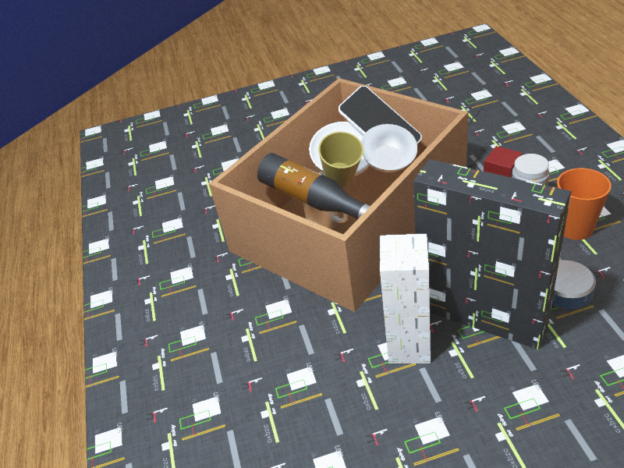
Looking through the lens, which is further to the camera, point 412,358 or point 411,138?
point 411,138

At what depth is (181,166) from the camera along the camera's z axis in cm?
150.9

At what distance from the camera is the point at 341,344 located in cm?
107.3

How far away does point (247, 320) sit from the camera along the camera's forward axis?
1139mm

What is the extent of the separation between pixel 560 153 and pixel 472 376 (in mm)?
597

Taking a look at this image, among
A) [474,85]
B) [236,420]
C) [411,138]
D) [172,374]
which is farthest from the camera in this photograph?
[474,85]

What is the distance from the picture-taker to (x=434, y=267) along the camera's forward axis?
1014mm

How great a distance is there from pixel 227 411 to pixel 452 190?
480 millimetres

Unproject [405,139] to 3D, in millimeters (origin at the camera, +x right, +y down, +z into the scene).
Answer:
(174, -177, 1211)

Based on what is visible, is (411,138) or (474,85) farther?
(474,85)

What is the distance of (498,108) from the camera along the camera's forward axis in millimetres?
1507

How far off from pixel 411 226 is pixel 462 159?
0.196 meters

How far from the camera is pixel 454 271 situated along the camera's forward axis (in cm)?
99.7

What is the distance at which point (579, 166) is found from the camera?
4.330 feet

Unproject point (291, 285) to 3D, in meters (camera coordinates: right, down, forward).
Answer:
(-0.038, 0.095, 1.185)

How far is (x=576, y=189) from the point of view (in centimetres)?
117.6

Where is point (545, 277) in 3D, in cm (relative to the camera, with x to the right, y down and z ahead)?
(32.6, 6.0, 90.6)

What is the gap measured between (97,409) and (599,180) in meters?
0.933

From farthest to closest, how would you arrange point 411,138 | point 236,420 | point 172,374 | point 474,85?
1. point 474,85
2. point 411,138
3. point 172,374
4. point 236,420

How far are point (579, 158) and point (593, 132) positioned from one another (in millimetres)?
101

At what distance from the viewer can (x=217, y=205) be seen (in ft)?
3.905

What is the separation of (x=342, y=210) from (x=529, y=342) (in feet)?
1.239
